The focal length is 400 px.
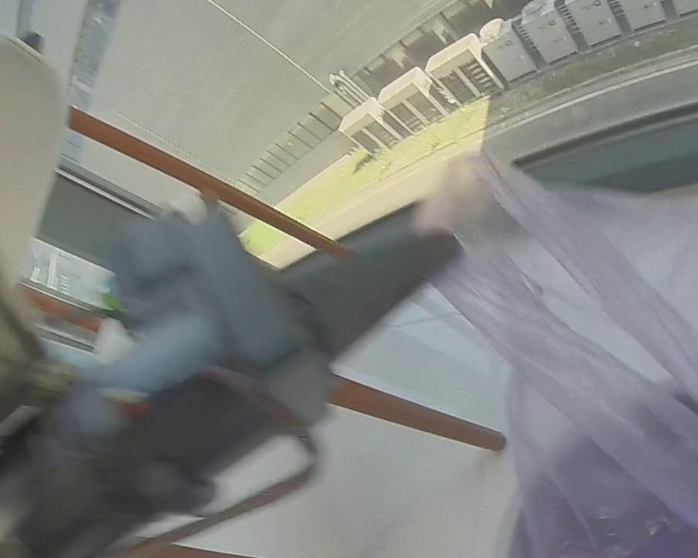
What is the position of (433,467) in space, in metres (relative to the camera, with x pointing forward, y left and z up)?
(0.520, -0.110, -0.264)

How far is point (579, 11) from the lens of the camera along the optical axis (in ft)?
1.378

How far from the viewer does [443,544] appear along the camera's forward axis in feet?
1.471

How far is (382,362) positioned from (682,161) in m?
0.565

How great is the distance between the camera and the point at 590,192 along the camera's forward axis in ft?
1.572

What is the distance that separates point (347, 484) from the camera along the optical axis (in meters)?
0.655

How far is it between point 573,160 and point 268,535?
0.938 m

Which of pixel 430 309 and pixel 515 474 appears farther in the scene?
pixel 430 309

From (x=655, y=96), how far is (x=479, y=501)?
0.587m

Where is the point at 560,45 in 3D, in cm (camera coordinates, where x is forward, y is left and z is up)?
(47.7, -26.1, 33.6)

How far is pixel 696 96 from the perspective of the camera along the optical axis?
375 millimetres

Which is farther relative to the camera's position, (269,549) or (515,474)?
(269,549)

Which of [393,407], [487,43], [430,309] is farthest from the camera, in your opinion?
[430,309]

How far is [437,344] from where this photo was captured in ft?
2.045

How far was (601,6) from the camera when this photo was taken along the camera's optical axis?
404 mm

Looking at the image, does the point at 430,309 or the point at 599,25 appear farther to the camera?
the point at 430,309

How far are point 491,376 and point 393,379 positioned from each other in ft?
0.664

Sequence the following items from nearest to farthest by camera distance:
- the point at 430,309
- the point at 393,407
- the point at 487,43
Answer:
the point at 393,407
the point at 487,43
the point at 430,309

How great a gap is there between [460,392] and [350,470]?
26.5 centimetres

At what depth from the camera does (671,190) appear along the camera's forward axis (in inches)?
16.12

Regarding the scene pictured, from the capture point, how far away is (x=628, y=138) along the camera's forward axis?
1.457 ft

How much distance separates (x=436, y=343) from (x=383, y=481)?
0.781 feet

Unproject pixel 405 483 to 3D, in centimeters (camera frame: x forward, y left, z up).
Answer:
(54.8, -7.2, -30.2)
